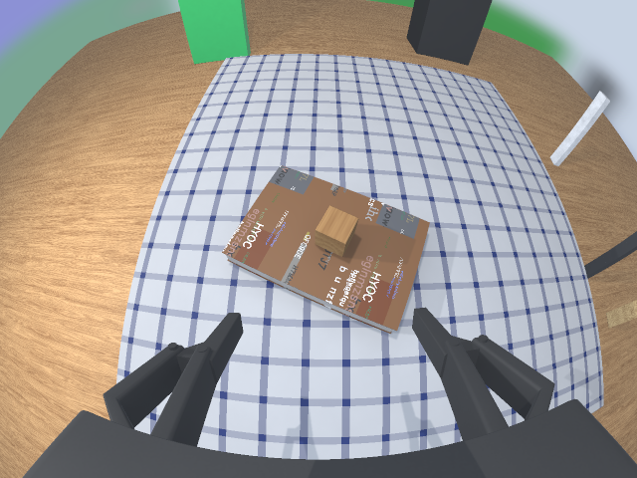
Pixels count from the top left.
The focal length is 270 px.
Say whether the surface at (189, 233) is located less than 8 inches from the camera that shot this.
No
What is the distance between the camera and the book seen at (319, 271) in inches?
12.8 inches
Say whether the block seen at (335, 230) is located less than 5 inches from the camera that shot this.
No
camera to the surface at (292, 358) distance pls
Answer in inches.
11.8 inches
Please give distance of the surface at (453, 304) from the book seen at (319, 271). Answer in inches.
7.4 inches
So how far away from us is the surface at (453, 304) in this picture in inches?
13.2 inches
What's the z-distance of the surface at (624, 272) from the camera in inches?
42.9 inches
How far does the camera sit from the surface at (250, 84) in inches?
21.8 inches
